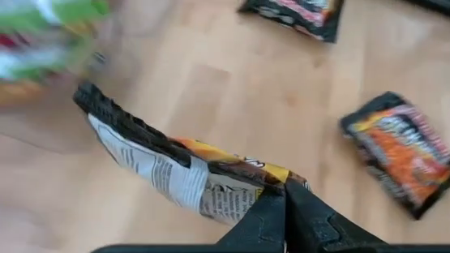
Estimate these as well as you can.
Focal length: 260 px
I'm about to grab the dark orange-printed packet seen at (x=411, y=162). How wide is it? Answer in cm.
around 14.6 cm
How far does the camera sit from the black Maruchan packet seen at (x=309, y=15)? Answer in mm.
around 389 mm
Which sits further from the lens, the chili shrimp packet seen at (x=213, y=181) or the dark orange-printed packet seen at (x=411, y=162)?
the dark orange-printed packet
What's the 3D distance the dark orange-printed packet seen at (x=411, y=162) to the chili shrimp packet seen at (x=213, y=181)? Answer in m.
around 0.285 m
